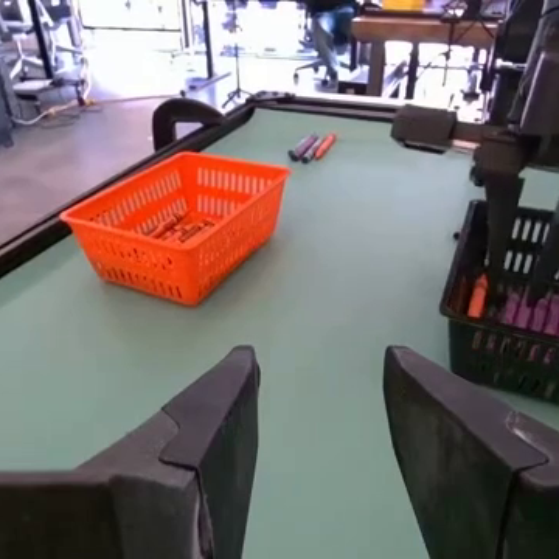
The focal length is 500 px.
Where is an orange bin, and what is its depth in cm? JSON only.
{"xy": [213, 188], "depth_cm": 46.7}
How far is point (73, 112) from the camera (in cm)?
344.4
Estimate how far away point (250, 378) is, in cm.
9.0
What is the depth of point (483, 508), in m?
0.065
